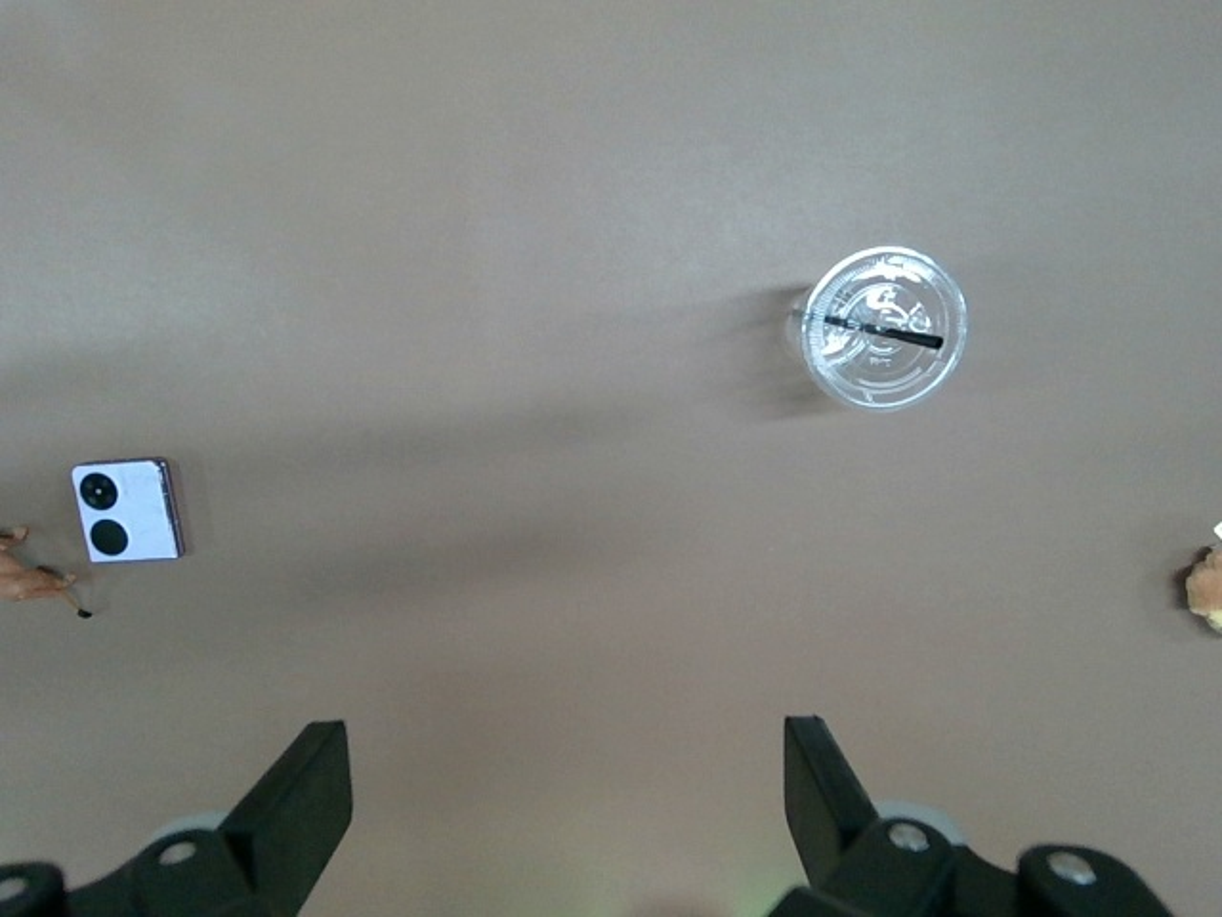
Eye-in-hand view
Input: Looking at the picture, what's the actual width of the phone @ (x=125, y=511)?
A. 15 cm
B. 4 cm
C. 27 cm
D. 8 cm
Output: D.
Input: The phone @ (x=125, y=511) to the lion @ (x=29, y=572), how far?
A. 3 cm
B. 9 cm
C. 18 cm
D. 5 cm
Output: B.
